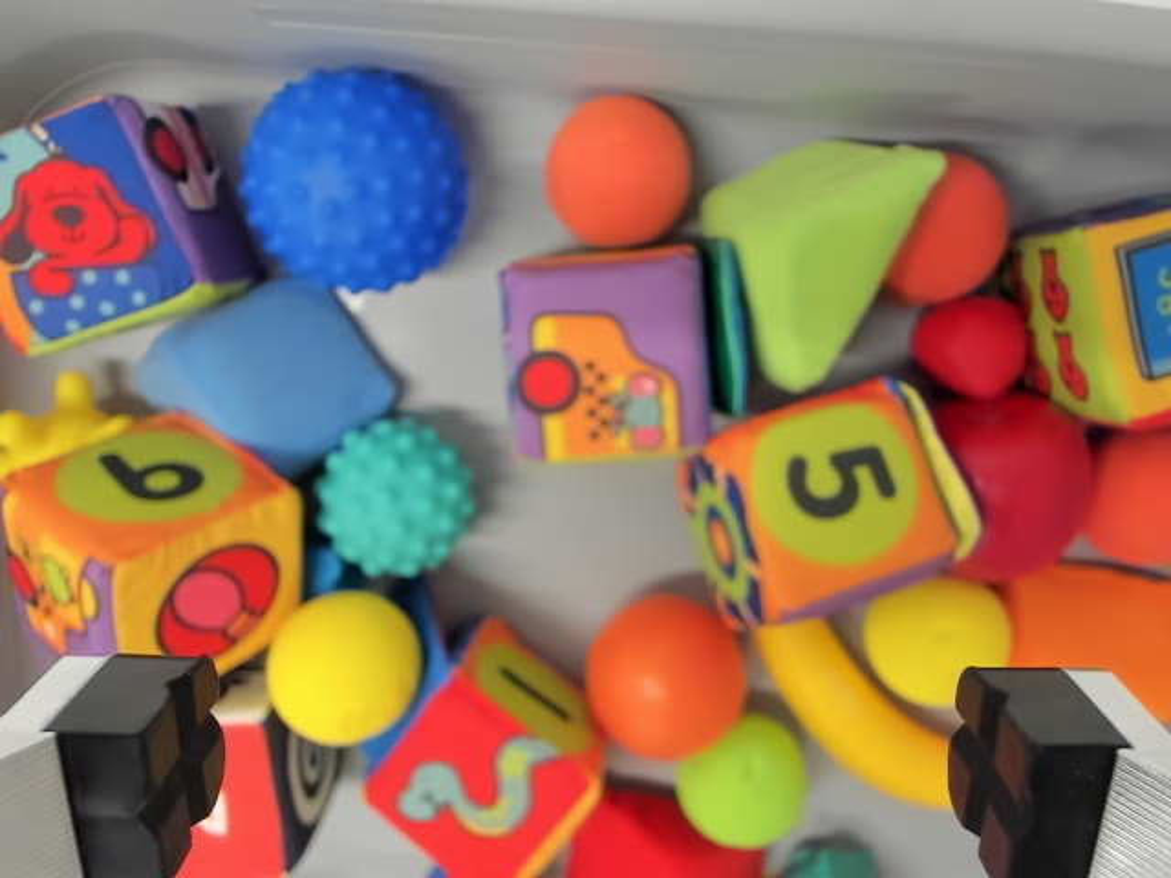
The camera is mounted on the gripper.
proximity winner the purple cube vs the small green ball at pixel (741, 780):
The purple cube
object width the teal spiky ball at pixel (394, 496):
6.6 centimetres
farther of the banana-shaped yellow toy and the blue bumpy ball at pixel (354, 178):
The banana-shaped yellow toy
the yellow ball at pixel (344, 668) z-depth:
36.9 centimetres
